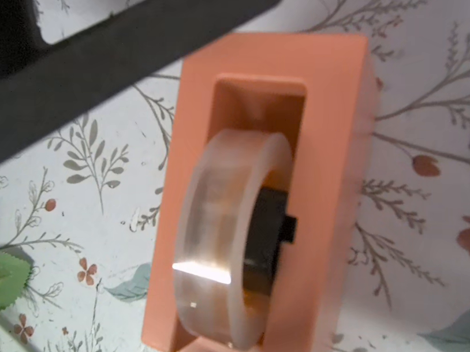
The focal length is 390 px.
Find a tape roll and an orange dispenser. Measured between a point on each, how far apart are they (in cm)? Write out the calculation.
Tape roll: at (246, 160), depth ~ 8.2 cm
Orange dispenser: at (292, 86), depth ~ 8.6 cm
Difference in the image plane ~ 1.9 cm
Depth difference = 8.6 - 8.2 = 0.4 cm
Total distance = sqrt(difference in the image plane**2 + depth difference**2) = sqrt(1.9**2 + 0.4**2) = 1.9 cm
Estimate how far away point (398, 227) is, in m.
0.126
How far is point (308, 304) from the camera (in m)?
0.083
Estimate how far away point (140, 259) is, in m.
0.174
